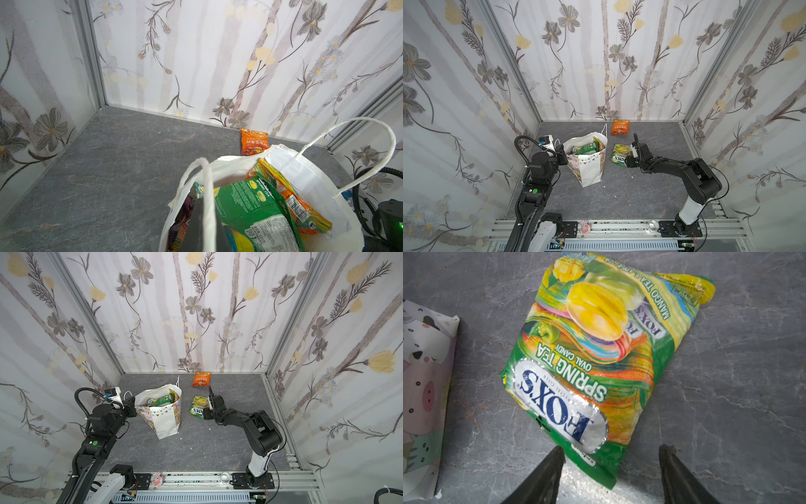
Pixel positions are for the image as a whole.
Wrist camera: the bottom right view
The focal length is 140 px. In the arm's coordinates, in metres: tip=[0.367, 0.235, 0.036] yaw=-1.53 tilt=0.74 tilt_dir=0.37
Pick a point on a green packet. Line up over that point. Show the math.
Green packet: at (588, 361)
Going straight down, the gripper lands at: (609, 452)
Error right in the picture ≈ -0.010 m
Error up in the picture ≈ 0.057 m
Picture right, in the arm's axes = (cos(yaw), sin(yaw)) = (cos(-1.53), sin(-1.53)) = (0.041, -0.999)
Picture up, in the arm's axes = (-sin(yaw), cos(yaw)) = (0.999, 0.041)
Move = error right × picture right + error up × picture up = -0.010 × (0.041, -0.999) + 0.057 × (0.999, 0.041) = (0.057, 0.012) m
Target = tip + move = (0.367, 0.235) + (0.057, 0.012) = (0.424, 0.247) m
Distance to move = √(0.057² + 0.012²) = 0.058 m
Lined up already (within 0.02 m)? 0.058 ≥ 0.02, so no
